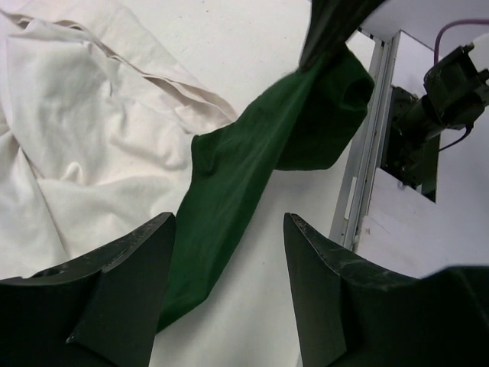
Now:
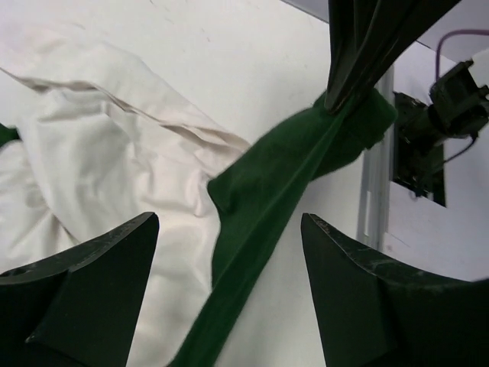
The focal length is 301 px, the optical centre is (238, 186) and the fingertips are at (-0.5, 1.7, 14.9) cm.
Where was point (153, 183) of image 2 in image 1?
[126, 126]
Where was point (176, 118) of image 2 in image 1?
[160, 72]
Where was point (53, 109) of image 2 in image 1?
[27, 30]
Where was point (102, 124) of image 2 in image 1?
[76, 52]
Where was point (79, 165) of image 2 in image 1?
[45, 87]
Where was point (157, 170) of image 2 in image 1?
[131, 115]
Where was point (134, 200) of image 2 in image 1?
[103, 140]
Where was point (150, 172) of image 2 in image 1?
[124, 115]
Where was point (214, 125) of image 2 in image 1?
[197, 83]
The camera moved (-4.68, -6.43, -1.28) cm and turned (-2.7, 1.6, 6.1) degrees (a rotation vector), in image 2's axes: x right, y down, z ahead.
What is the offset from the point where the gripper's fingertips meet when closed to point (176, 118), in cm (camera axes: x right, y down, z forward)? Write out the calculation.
In image 1: (160, 72)
Lens distortion: small
With the camera's turn undone = (160, 72) rotated by (2.7, -1.6, -6.1) degrees = (137, 64)
Disparity in y = 64 − 118 = -54 px
Pixels from centre = 64 − 186 = -122 px
Depth = (focal length × move down − pixels from centre × move ahead) / disparity = (301 × (-6.43) − (-122) × (-1.28)) / (-54) = (-1935.43 − 156.16) / (-54) = -2091.59 / (-54) = 38.7 cm
Right of the camera = (x − centre x) × depth / focal length = (176 − 238) × 38.7 / 301 = -8.0 cm
Down from the camera = (y − centre y) × depth / focal length = (118 − 186) × 38.7 / 301 = -8.7 cm
From the fingertips = (right, down, depth) − fingertips = (-8.0, -8.7, 38.7) − (-0.5, 1.7, 14.9) = (-7.5, -10.4, 23.8) cm
If I closed now, would that point be between the fingertips? no
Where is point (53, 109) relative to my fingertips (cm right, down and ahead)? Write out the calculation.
In image 1: (27, 30)
Lens distortion: small
With the camera's turn undone = (27, 30) rotated by (2.7, -1.6, -6.1) degrees = (-8, 33)
Disparity in y = 33 − 109 = -76 px
Pixels from centre = 33 − 186 = -153 px
Depth = (focal length × move down − pixels from centre × move ahead) / disparity = (301 × (-6.43) − (-153) × (-1.28)) / (-76) = (-1935.43 − 195.84) / (-76) = -2131.27 / (-76) = 28.0 cm
Right of the camera ≈ -17.5 cm
Down from the camera ≈ -7.2 cm
From the fingertips = (right, down, depth) − fingertips = (-17.5, -7.2, 28.0) − (-0.5, 1.7, 14.9) = (-17.0, -8.9, 13.1) cm
If I closed now, would that point be between the fingertips? no
